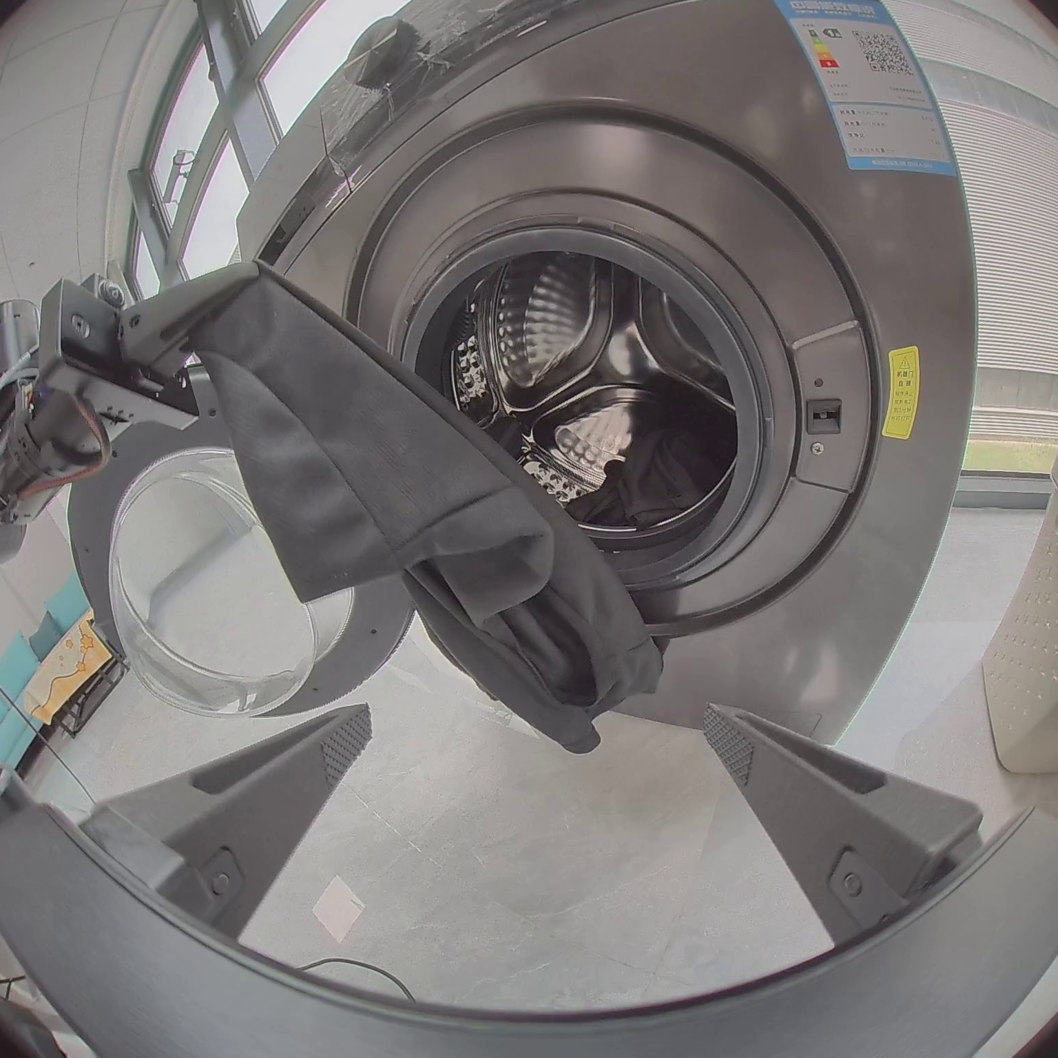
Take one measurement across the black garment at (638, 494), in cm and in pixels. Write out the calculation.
Physical span ~ 15.0 cm
Endpoints: (603, 526), (700, 441)
Span in the image = sqrt((700 - 603)**2 + (526 - 441)**2) = 129 px
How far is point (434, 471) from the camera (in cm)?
13.2
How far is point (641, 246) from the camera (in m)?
0.17
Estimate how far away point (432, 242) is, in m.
0.22
